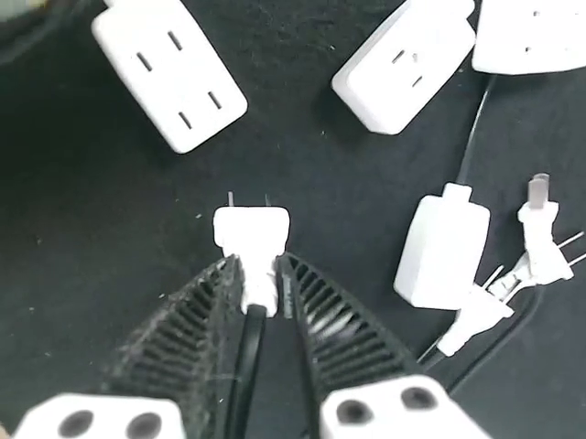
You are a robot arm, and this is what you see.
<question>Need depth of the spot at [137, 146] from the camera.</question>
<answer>157 mm.</answer>
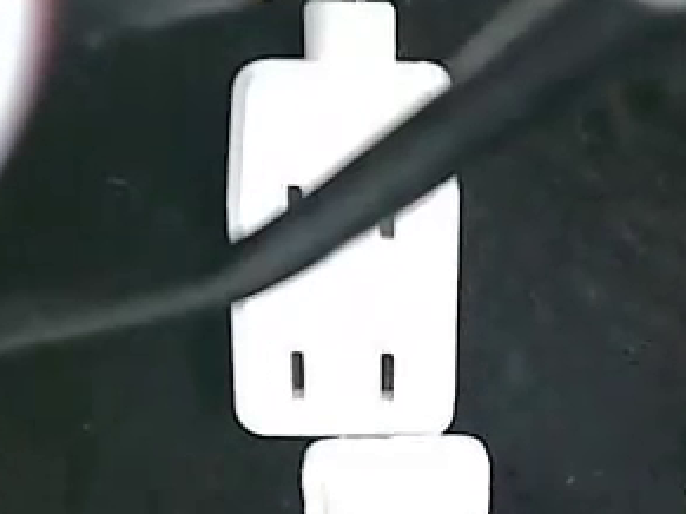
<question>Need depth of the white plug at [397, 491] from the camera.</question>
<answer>130 mm.</answer>
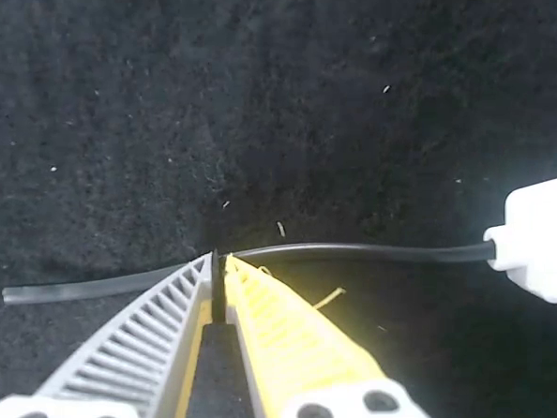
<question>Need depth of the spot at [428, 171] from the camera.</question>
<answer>117 mm.</answer>
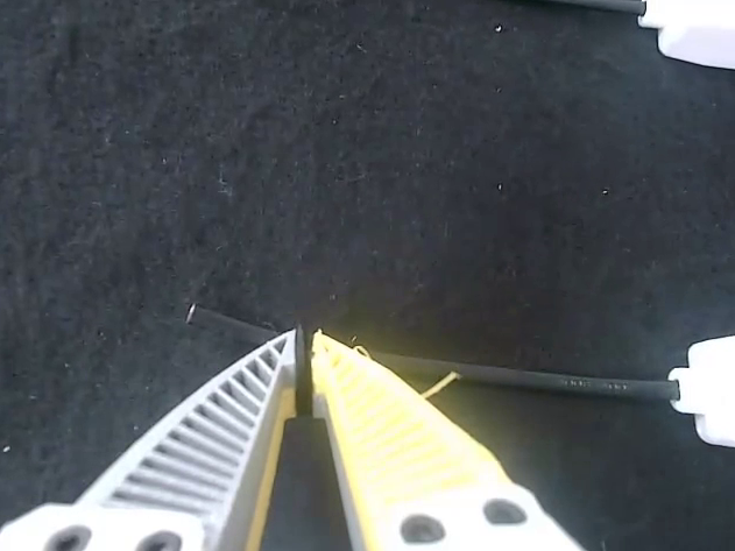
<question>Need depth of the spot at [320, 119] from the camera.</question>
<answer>163 mm.</answer>
